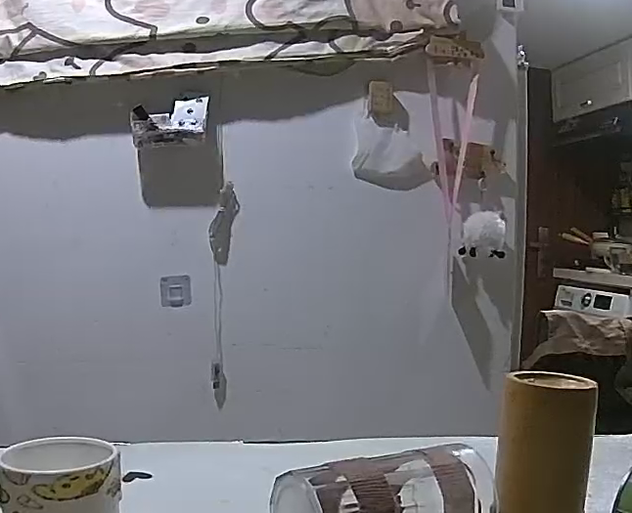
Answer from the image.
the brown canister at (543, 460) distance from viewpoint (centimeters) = 45.5
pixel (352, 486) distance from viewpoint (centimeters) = 39.3
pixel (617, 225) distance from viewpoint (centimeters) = 356.1
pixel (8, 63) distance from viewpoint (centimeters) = 121.0
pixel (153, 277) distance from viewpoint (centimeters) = 129.1
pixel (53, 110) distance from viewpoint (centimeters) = 126.0
